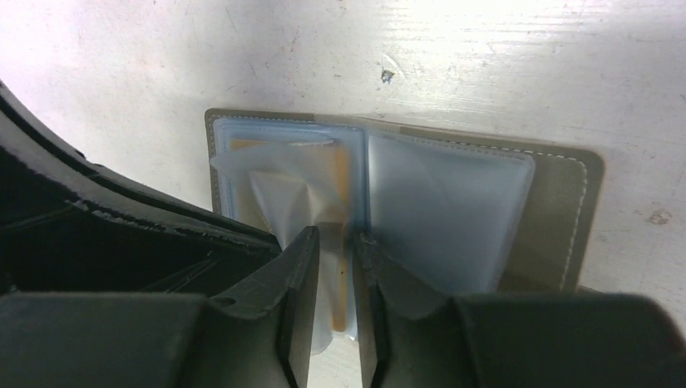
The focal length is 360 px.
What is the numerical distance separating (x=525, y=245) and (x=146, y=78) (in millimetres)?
199

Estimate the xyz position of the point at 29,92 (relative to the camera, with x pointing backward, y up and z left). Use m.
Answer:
(-0.257, 0.073, 0.227)

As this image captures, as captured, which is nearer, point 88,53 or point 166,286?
point 166,286

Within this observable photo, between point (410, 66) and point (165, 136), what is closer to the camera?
point (410, 66)

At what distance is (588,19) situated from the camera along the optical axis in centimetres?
9.8

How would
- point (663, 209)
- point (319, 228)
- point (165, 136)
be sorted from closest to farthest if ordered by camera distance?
point (663, 209)
point (319, 228)
point (165, 136)

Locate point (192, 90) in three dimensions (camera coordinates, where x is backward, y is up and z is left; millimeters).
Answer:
(-179, 51, 75)

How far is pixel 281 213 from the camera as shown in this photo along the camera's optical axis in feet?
0.503

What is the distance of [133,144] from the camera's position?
0.706 feet

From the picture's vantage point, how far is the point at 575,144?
0.109 meters

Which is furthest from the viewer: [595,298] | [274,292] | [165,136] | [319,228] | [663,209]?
[165,136]

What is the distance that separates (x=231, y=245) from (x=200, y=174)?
0.078 m

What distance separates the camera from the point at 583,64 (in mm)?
102

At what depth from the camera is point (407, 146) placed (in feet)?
0.432

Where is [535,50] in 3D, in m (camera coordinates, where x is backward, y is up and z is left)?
(-0.106, 0.043, -0.057)

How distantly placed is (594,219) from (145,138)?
8.65 inches

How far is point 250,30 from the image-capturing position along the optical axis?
15.2 centimetres

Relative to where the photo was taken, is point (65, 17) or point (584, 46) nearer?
point (584, 46)

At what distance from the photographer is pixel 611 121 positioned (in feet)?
0.337

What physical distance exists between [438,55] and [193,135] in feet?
0.428

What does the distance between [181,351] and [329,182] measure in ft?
0.371

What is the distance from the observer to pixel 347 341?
178 millimetres

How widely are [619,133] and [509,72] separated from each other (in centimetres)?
3.6
